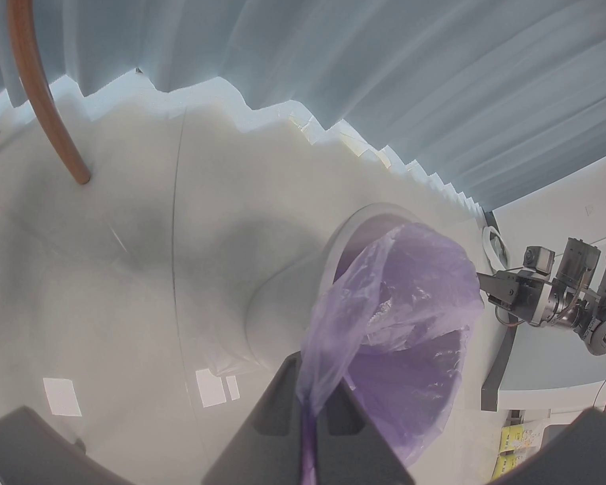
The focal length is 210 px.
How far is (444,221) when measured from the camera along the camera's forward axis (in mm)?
877

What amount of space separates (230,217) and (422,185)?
2.901ft

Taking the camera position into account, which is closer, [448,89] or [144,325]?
[144,325]

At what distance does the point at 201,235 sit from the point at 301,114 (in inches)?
18.11

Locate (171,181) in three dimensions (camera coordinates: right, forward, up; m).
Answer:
(-0.232, 0.318, 0.108)

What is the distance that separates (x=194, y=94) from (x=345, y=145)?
46.0 centimetres

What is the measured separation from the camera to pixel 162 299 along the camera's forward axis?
26.1cm

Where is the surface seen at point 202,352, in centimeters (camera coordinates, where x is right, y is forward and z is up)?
(-15.0, 26.4, -16.4)

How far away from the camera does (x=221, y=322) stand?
294 millimetres

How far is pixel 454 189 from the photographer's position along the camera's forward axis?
3.748 feet

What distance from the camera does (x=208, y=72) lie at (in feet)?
1.177

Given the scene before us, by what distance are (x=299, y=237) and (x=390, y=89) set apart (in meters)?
0.501

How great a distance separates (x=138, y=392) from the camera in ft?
0.640

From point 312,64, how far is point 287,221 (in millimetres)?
391

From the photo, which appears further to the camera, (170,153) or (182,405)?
(170,153)

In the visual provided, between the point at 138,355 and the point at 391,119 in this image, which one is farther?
the point at 391,119

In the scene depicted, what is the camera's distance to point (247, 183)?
1.302 feet

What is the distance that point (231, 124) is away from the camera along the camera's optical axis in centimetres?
42.2

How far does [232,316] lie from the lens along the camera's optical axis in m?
0.305

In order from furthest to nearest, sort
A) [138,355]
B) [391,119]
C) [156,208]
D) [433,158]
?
[433,158]
[391,119]
[156,208]
[138,355]

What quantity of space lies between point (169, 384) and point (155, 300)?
0.125 m

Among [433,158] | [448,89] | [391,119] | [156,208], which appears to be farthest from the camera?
[433,158]

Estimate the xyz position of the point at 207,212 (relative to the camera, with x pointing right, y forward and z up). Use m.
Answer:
(-0.167, 0.338, 0.052)
